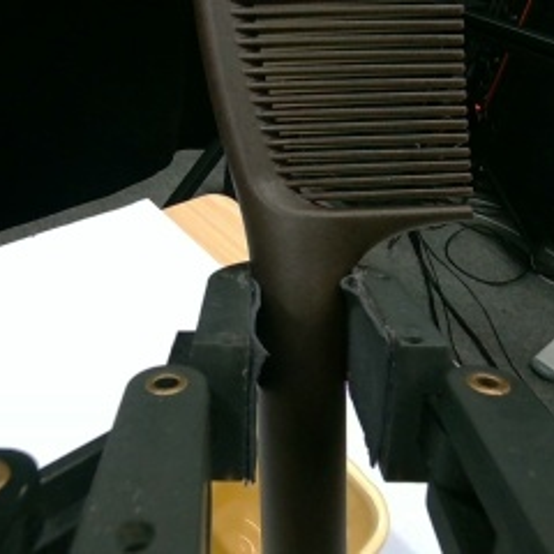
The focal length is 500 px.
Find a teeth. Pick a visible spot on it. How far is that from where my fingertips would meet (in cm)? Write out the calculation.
Where the fingertips would meet: at (297, 305), depth ≈ 11.2 cm
Teeth: at (354, 68), depth ≈ 9.4 cm
Forward = object depth - fingertip depth = 9.4 - 11.2 = -1.8 cm
Right of the fingertips ≈ 0.9 cm
Down from the fingertips ≈ -4.6 cm
Distance = sqrt(forward^2 + right^2 + down^2) = sqrt((-1.8)^2 + 0.9^2 + (-4.6)^2) = 5.0 cm
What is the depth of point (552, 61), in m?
0.795
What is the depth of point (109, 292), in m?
0.415
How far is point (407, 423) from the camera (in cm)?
7.6
